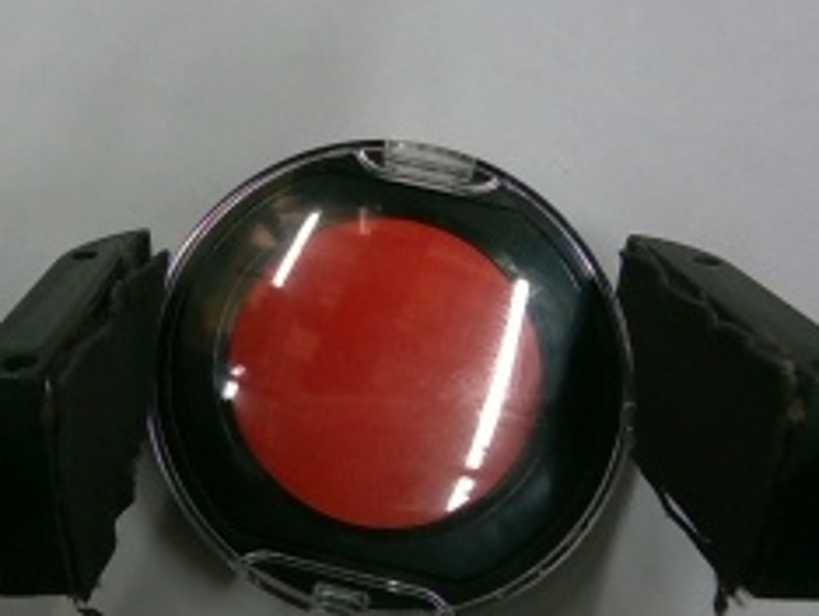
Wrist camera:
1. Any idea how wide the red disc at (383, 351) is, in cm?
4.0
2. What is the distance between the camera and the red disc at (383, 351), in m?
0.097
